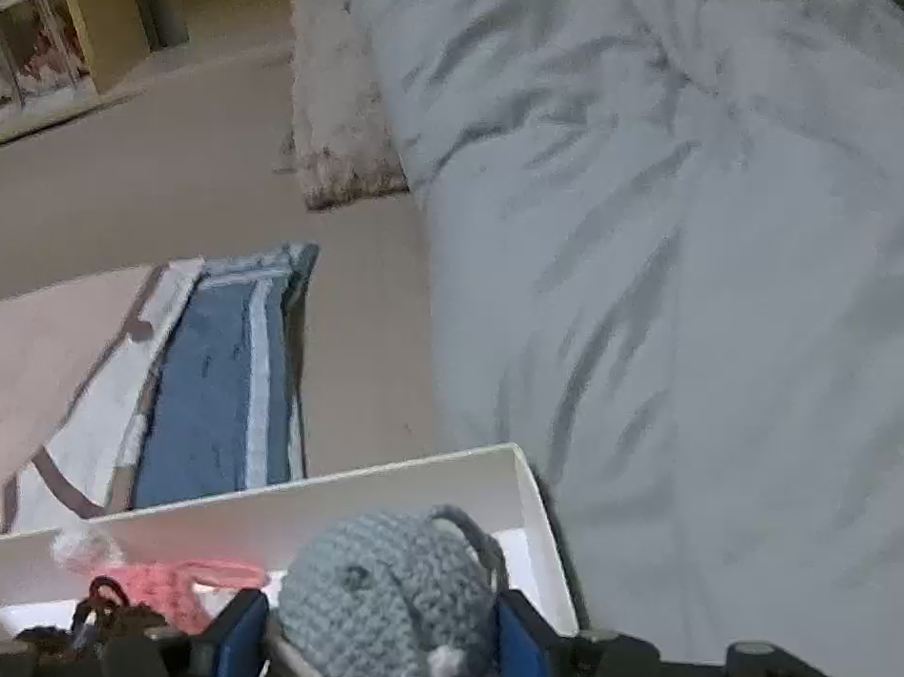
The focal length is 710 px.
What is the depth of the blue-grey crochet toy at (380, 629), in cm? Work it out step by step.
Actual size ≈ 3.9 cm
Endpoints: (279, 602), (495, 661)
Size in the image = sqrt((495 - 279)^2 + (661 - 602)^2) = 224 px
Depth = focal length * actual size / size in the image = 710 * 3.9 / 224 = 12.4 cm
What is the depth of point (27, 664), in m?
0.080
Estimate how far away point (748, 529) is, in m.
0.176
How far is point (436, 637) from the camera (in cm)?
11.7
